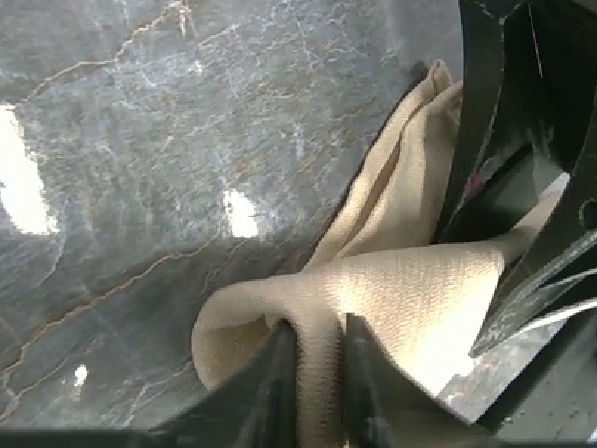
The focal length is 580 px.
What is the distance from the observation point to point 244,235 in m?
0.172

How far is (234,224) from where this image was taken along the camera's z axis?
169mm

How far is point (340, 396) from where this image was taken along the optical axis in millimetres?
134

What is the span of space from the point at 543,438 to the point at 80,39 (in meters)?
0.378

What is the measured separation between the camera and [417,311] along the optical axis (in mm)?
169

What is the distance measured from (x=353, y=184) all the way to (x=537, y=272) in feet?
0.224

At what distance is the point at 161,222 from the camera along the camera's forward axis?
5.99 inches

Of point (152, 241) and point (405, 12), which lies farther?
point (405, 12)

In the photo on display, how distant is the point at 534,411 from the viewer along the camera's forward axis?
1.174 ft

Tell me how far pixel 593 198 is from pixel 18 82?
0.490 feet

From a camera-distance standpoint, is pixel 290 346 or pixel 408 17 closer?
pixel 290 346

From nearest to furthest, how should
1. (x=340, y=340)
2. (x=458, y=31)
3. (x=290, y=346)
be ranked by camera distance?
(x=290, y=346) < (x=340, y=340) < (x=458, y=31)

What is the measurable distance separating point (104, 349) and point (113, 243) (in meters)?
0.027

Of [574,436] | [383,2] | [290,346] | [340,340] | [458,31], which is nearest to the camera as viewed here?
[290,346]

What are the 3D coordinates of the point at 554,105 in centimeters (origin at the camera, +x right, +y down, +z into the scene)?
(8.7, -4.0, 19.4)

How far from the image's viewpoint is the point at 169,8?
145 millimetres

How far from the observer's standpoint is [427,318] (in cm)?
17.1

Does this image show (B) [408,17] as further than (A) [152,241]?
Yes

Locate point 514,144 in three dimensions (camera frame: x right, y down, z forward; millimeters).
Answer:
(76, -28, 200)

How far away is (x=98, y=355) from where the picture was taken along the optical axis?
0.145 meters

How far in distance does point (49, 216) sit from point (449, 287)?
11.5cm

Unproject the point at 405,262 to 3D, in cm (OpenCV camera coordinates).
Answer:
(3.3, 1.2, 17.6)
